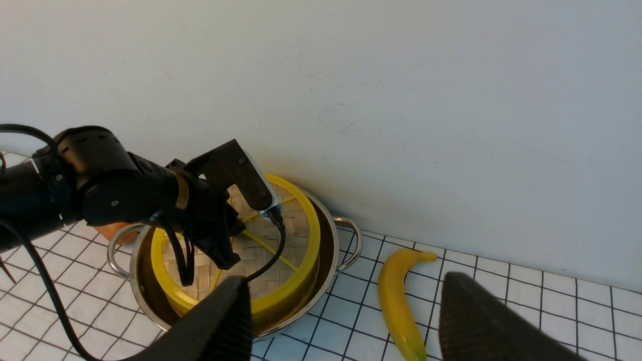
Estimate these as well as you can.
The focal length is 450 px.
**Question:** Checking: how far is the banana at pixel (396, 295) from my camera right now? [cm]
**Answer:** Its depth is about 62.0cm.

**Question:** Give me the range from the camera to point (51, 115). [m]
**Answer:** Around 0.761m.

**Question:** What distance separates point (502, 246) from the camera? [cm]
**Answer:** Around 68.3cm.

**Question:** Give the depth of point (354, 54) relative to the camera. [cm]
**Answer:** I'd estimate 52.9cm.

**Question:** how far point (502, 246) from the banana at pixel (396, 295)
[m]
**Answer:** ~0.189m

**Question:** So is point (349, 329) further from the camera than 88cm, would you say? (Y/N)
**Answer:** N

